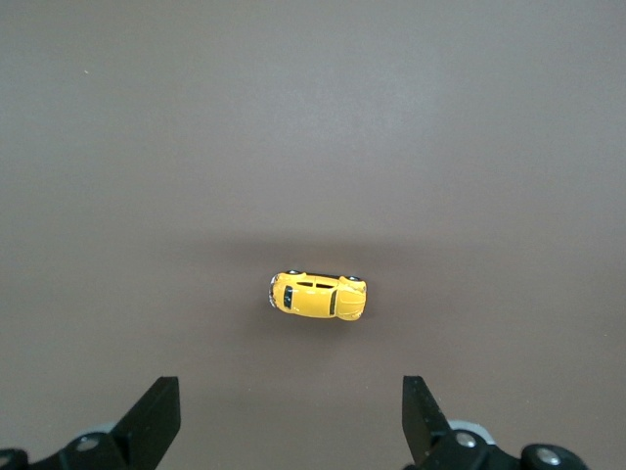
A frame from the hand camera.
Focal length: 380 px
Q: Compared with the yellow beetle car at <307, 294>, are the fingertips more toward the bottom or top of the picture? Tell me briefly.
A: The fingertips are closer to the bottom edge than the yellow beetle car at <307, 294>.
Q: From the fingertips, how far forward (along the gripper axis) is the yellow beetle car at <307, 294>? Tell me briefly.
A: The axial distance from the jaws to the yellow beetle car at <307, 294> is 24.8 centimeters.
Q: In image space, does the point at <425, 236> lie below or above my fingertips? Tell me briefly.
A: In the 2D image, the point at <425, 236> is above the fingertips.
